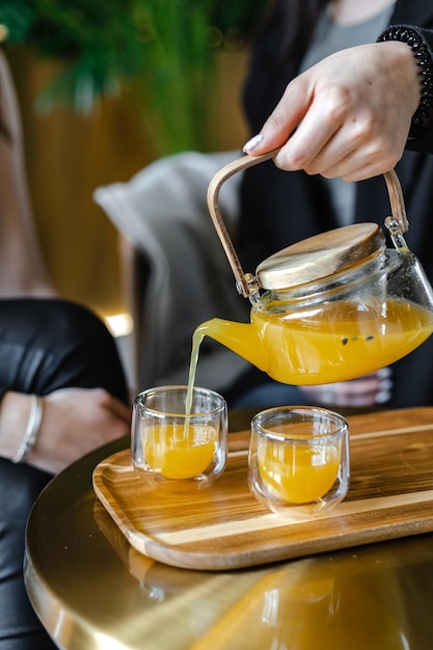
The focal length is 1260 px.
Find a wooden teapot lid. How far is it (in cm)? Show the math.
Location: (320, 255)
Opposite edges: (256, 278), (383, 234)
Size in pixels = sqrt((383 - 256)^2 + (278 - 234)^2) = 134 px
True size ≈ 7.9 cm
Depth = focal length * true size / size in pixels = 1260 * 7.9 / 134 = 74.3 cm
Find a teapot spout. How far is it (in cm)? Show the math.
Location: (236, 340)
Opposite edges: (201, 323), (266, 354)
Size in pixels = sqrt((266 - 201)^2 + (354 - 323)^2) = 72 px
True size ≈ 4.4 cm
Depth = focal length * true size / size in pixels = 1260 * 4.4 / 72 = 77.0 cm
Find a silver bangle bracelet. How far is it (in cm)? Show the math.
Location: (30, 429)
Opposite edges: (21, 462), (41, 398)
Size in pixels = sqrt((41 - 21)^2 + (462 - 398)^2) = 67 px
True size ≈ 4.9 cm
Depth = focal length * true size / size in pixels = 1260 * 4.9 / 67 = 92.1 cm
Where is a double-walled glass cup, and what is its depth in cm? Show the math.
Location: (299, 460)
Opposite edges: (295, 406), (302, 515)
Size in pixels = sqrt((302 - 295)^2 + (515 - 406)^2) = 109 px
True size ≈ 6.5 cm
Depth = focal length * true size / size in pixels = 1260 * 6.5 / 109 = 75.1 cm
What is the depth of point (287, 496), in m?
0.75
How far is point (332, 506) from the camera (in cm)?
75.5
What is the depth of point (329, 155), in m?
0.74
